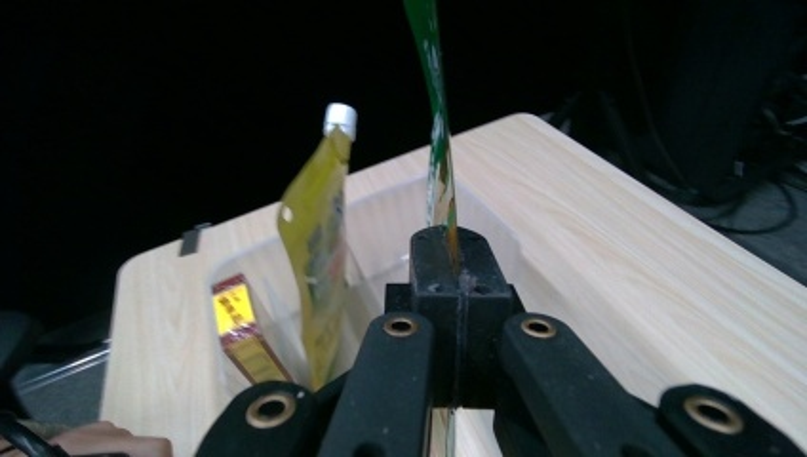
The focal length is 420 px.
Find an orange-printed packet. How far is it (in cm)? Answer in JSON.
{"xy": [242, 339], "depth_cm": 24.9}
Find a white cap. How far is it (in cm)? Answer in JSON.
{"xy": [339, 115], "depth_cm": 29.2}
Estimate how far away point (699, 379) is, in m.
0.313
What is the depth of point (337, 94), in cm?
102.4
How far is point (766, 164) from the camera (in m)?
1.331
